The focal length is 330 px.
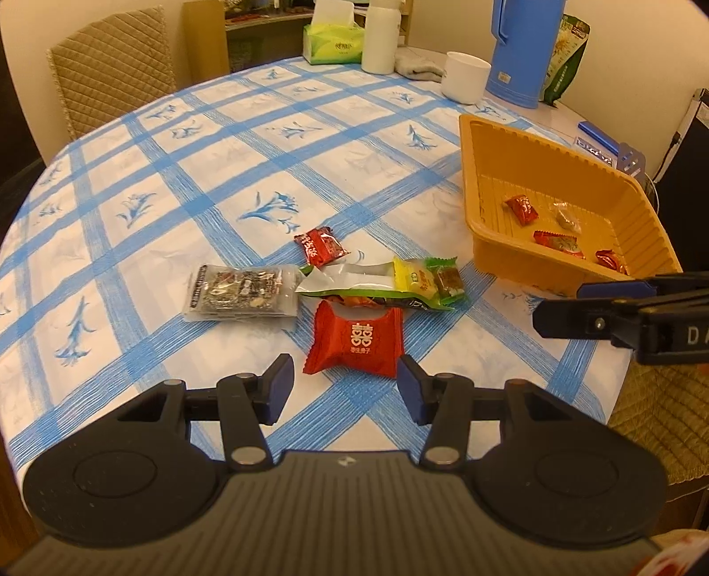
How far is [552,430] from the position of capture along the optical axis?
6.0 centimetres

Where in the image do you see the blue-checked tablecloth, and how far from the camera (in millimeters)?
[222,155], 360 millimeters

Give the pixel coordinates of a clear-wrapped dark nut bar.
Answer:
[242,290]

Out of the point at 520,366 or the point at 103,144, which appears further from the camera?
the point at 103,144

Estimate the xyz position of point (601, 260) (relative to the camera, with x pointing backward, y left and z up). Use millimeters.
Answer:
(-282, -280, 22)

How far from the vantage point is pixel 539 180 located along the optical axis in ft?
1.13

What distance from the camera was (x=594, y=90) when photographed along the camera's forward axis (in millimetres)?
760

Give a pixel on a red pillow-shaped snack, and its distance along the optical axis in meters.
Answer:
[355, 341], 0.200 meters

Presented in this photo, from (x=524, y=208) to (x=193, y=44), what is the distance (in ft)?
4.30

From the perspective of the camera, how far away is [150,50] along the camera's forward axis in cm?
77.3

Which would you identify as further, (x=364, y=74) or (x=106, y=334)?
(x=364, y=74)

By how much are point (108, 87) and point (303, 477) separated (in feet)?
4.11

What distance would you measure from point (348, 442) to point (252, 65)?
1.52 meters

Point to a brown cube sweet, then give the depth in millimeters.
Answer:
(448, 279), 248 millimeters

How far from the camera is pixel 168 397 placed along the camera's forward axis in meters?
0.08

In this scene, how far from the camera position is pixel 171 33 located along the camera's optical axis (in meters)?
0.89

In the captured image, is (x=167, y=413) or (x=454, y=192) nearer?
(x=167, y=413)

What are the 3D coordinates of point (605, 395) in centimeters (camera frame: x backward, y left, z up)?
(-20.3, -22.1, -9.8)

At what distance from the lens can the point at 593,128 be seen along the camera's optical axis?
53.4 cm

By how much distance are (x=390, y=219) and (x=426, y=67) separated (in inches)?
18.13

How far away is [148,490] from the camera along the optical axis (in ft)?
0.14

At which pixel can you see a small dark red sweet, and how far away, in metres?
(320, 246), 0.258 metres

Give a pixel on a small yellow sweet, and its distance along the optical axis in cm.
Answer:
(417, 277), 23.2 cm
